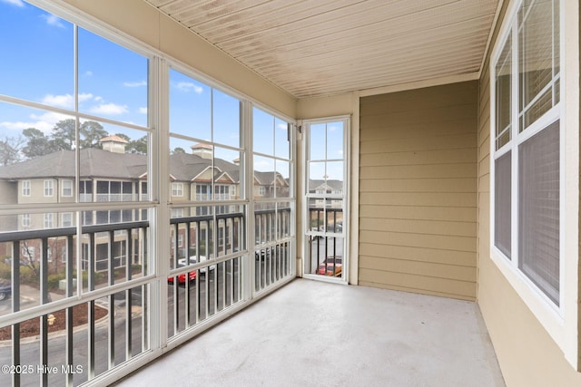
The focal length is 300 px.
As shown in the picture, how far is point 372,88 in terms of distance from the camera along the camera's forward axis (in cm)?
410

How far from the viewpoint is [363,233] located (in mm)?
4207

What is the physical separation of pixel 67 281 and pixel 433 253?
12.5 ft

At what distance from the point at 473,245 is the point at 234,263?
9.51 feet

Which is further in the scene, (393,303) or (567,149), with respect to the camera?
(393,303)

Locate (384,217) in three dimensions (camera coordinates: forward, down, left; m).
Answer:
(4.08, 0.34, -1.30)

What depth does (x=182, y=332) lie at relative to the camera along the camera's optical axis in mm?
2627

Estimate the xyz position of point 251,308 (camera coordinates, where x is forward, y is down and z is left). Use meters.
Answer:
(3.38, 1.32, 0.45)

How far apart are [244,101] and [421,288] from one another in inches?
129

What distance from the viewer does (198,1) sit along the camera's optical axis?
2.25 m

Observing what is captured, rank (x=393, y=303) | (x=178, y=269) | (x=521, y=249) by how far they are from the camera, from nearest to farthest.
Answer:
(x=521, y=249)
(x=178, y=269)
(x=393, y=303)

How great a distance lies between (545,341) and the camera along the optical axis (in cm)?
127

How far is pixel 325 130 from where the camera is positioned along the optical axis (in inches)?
175

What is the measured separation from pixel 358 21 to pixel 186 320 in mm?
3095

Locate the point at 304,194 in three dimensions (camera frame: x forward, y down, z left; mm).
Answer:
(4574, 14, -218)

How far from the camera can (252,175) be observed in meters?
3.52

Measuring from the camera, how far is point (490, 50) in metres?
2.76

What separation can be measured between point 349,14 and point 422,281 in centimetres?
325

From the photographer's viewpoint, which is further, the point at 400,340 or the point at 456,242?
the point at 456,242

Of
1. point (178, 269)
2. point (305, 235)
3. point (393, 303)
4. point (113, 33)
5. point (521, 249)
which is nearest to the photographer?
point (521, 249)

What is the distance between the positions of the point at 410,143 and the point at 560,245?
119 inches

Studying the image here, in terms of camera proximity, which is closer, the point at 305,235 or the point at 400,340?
the point at 400,340

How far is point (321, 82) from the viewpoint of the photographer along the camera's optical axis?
3.94 meters
